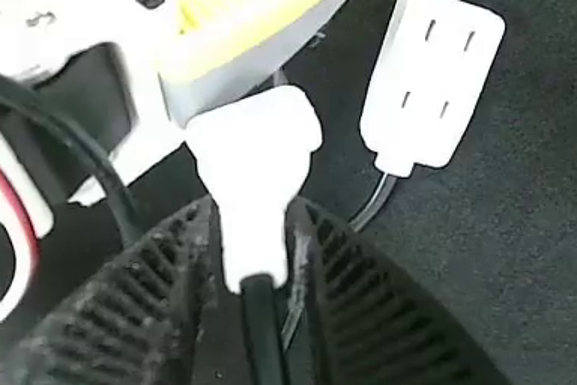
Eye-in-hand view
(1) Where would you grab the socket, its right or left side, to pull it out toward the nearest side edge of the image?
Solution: Right.
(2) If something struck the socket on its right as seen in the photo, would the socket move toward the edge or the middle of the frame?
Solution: The middle.
